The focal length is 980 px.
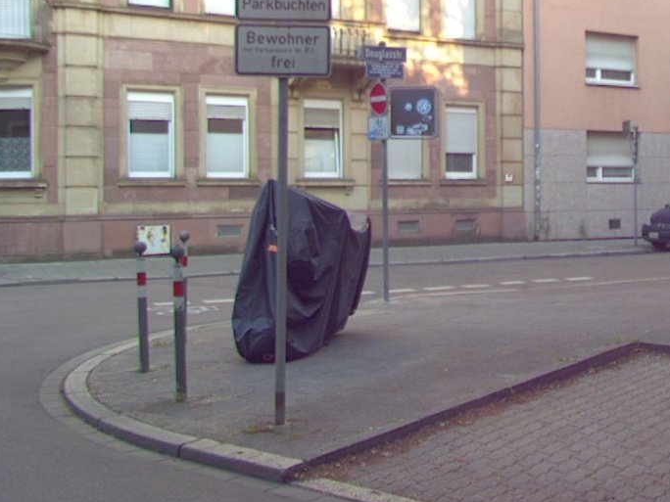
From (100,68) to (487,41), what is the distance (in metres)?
9.74

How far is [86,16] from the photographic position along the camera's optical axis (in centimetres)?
2085

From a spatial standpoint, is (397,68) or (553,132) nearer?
(397,68)

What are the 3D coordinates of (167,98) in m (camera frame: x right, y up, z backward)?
(-3.55, 3.25, -21.86)

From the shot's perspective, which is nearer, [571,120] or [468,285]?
[468,285]

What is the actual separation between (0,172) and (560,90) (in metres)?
14.2

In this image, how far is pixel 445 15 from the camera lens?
80.6 feet

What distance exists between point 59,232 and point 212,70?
4.64m

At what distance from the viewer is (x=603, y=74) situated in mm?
27203

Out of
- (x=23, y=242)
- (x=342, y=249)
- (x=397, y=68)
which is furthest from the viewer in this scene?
(x=23, y=242)

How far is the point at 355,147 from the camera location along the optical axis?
23402 millimetres

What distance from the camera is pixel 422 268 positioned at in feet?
66.3

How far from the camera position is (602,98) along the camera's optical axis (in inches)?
1043

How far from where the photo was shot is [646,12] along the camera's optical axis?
27060mm

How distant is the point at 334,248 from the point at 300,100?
14.3 m

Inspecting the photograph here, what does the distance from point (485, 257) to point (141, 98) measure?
840 cm

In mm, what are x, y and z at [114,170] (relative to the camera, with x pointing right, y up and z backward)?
(-4510, 1676, -21340)

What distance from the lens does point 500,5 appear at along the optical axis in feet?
82.0

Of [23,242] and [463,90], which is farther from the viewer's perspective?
[463,90]

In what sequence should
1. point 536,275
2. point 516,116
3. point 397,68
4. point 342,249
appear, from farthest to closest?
point 516,116
point 536,275
point 397,68
point 342,249

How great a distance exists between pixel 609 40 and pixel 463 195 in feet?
21.8

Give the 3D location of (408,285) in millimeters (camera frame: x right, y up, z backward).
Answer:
(1278, -557, -16440)

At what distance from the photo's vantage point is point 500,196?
25.3 m
